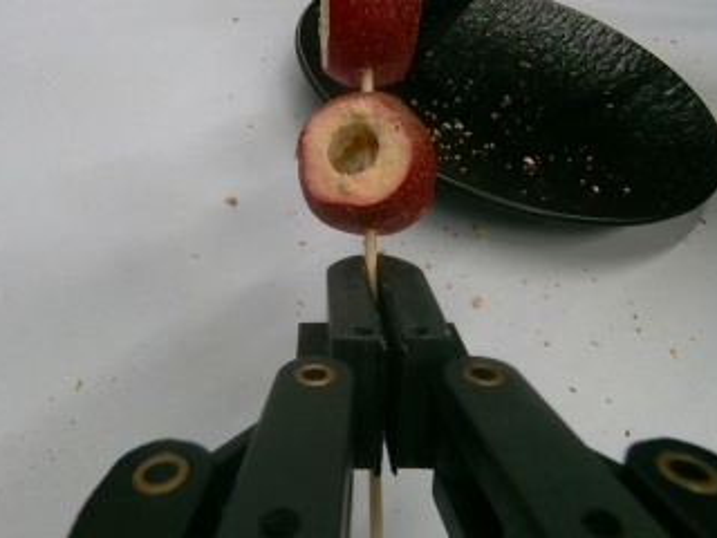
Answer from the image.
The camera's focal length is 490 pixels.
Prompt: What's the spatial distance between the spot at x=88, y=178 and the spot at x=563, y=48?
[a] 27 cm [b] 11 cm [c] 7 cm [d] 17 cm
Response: [a] 27 cm

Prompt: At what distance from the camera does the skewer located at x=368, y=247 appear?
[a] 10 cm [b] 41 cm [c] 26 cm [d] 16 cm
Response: [a] 10 cm

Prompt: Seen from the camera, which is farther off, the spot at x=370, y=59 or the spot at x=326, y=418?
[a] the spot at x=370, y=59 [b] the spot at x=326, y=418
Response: [a] the spot at x=370, y=59

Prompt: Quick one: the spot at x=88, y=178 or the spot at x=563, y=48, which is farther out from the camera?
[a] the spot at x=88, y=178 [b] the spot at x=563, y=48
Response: [b] the spot at x=563, y=48

